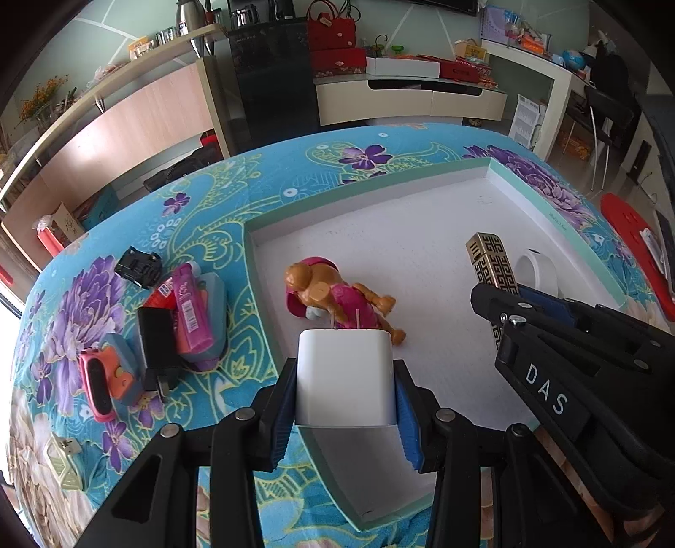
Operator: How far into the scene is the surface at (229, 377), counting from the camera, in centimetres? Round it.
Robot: ~16 cm
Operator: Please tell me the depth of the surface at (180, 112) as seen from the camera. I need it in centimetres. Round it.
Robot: ~83 cm
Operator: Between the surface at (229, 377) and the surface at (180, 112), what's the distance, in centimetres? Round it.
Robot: ~136 cm
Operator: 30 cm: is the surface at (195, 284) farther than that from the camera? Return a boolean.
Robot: false
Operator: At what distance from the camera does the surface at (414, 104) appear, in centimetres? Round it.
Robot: ~107 cm
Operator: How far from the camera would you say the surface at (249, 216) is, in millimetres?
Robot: ~244 mm
